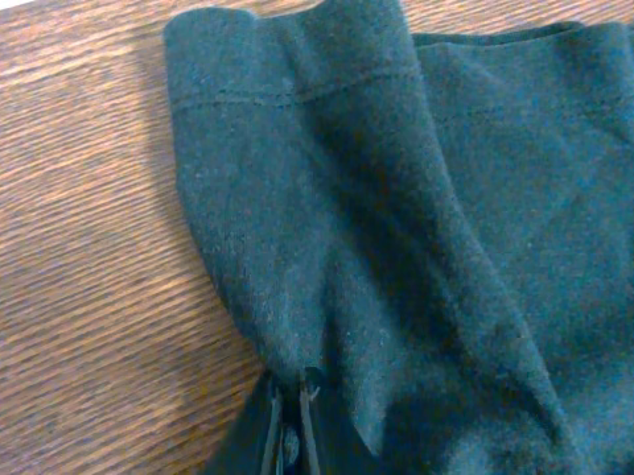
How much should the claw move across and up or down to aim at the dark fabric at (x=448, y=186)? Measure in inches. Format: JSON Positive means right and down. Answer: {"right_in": 1.6, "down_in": -1.4}
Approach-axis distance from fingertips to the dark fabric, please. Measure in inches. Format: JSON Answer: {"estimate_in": 1.4}
